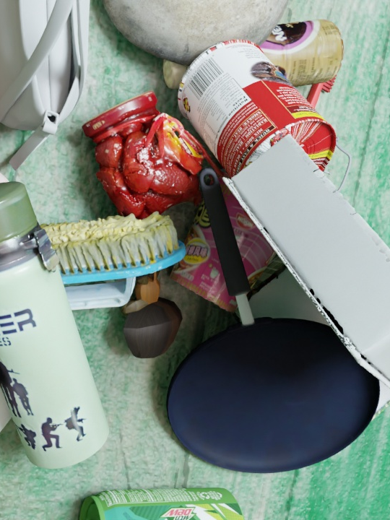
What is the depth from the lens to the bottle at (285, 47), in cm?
62.6
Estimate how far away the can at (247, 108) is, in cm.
55.8
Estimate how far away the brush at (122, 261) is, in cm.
56.8
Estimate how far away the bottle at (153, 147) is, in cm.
58.0
